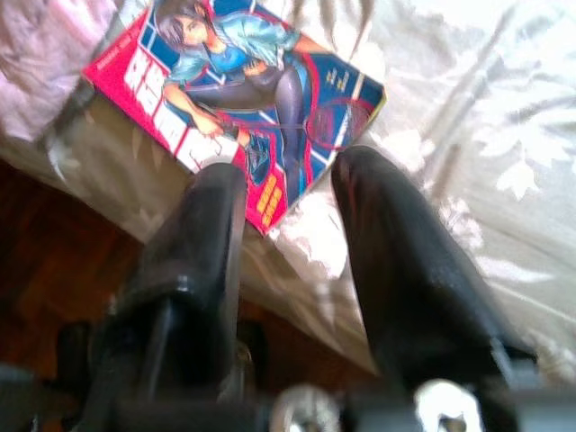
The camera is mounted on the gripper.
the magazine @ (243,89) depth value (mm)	294
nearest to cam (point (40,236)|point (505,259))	point (505,259)
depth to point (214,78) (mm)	296
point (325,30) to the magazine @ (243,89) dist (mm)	93
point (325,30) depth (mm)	313
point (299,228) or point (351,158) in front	point (351,158)
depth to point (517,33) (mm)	317
